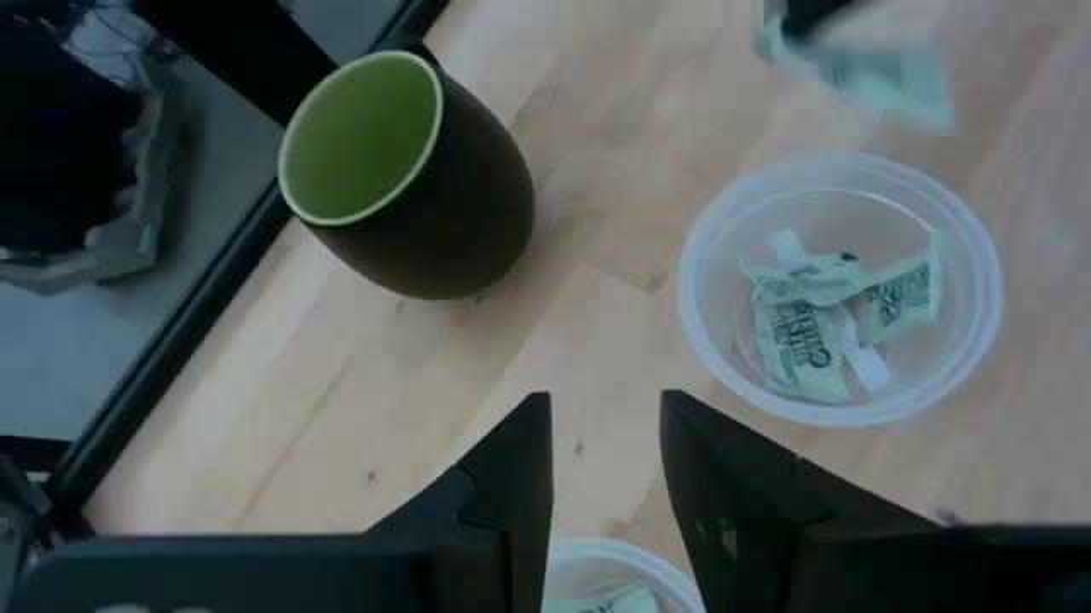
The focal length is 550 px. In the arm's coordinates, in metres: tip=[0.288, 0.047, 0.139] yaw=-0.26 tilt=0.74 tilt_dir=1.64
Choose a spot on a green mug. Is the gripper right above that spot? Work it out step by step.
Green mug: pixel (406, 188)
Where the gripper would land: (671, 465)
Offset right in the image ≈ -0.084 m
Offset up in the image ≈ 0.100 m
Image right, in the arm's axes = (cos(yaw), sin(yaw)) = (cos(-0.26), sin(-0.26)) = (0.966, -0.257)
Image up, in the arm's axes = (-sin(yaw), cos(yaw)) = (0.257, 0.966)
Move = offset right · image right + offset up · image up = -0.084 · (0.966, -0.257) + 0.100 · (0.257, 0.966) = (-0.055, 0.118) m
New position = tip + move = (0.288, 0.047) + (-0.055, 0.118) = (0.233, 0.165) m
Length of the move = √((-0.055)² + 0.118²) = 0.130 m
Lined up (within 0.02 m)? 0.130 ≥ 0.02, so no
